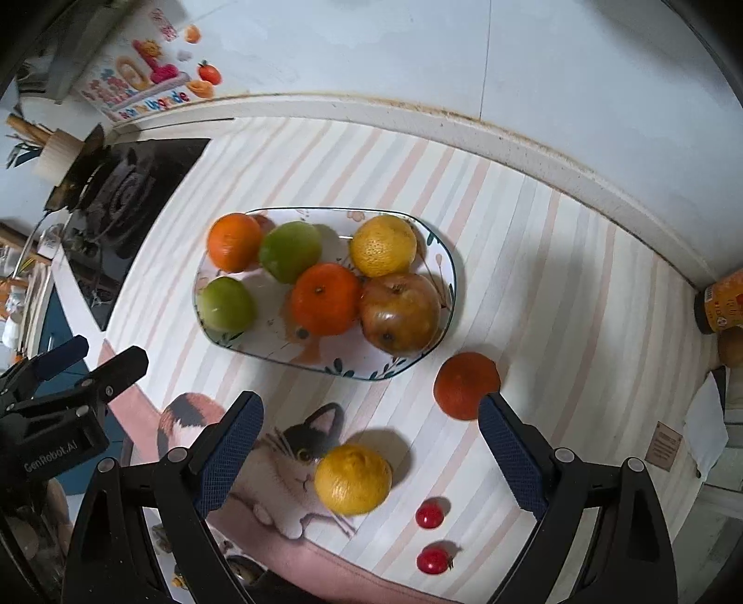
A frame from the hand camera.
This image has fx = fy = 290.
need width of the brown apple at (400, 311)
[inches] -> 2.3 inches
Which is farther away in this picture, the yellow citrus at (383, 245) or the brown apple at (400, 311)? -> the yellow citrus
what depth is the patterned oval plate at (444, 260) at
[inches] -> 9.7 inches
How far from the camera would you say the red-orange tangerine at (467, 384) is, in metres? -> 0.198 metres
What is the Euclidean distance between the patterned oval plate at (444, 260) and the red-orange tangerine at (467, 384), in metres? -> 0.110 metres
